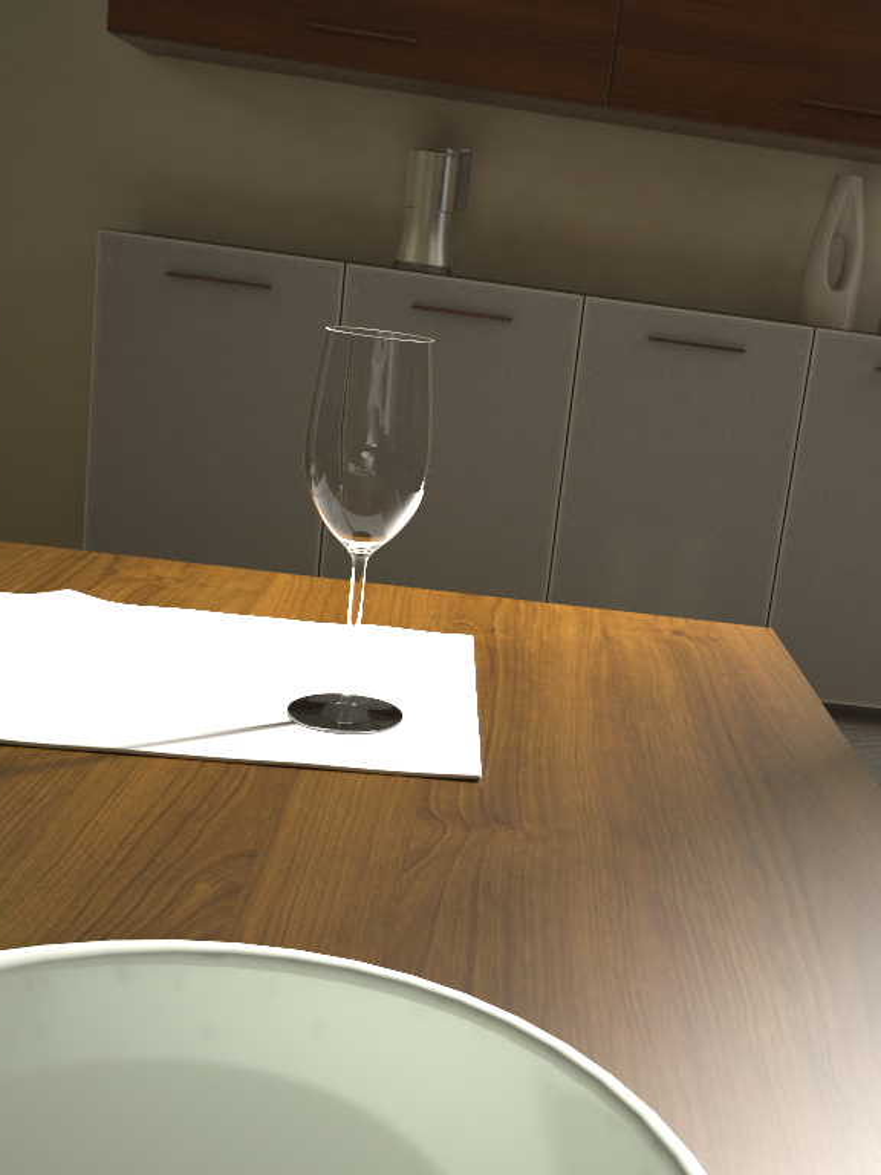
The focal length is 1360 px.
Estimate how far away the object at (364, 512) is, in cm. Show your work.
Opposite edges: (380, 330), (339, 731)
Real size ~ 23.9 cm
Size in the image = sqrt((380 - 339)**2 + (731 - 330)**2) = 403 px
Distance = focal length * real size / size in the image = 1360 * 23.9 / 403 = 80.7 cm
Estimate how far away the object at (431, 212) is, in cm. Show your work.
Opposite edges: (448, 149), (431, 274)
Real size ~ 31.6 cm
Size in the image = sqrt((448 - 431)**2 + (274 - 149)**2) = 126 px
Distance = focal length * real size / size in the image = 1360 * 31.6 / 126 = 341.1 cm
